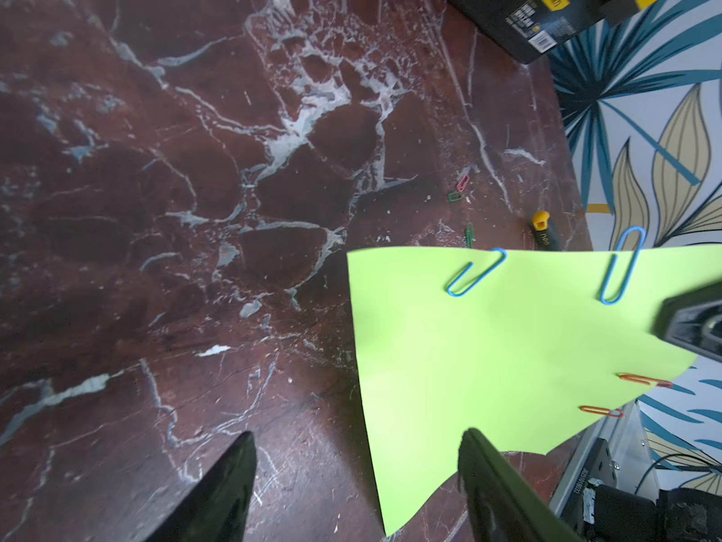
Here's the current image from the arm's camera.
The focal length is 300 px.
i need the depth for point (396, 445)
1: 0.033 metres
2: 0.060 metres
3: 0.108 metres
4: 0.196 metres
4: 0.196 metres
i need the depth for the tool handle at (542, 231)
1: 0.793 metres
2: 0.401 metres
3: 0.203 metres
4: 1.570 metres
2: 0.401 metres
i need the depth for point (282, 51)
1: 0.140 metres
2: 0.210 metres
3: 0.471 metres
4: 0.314 metres
2: 0.210 metres
i need the depth for point (190, 34)
1: 0.173 metres
2: 0.351 metres
1: 0.173 metres
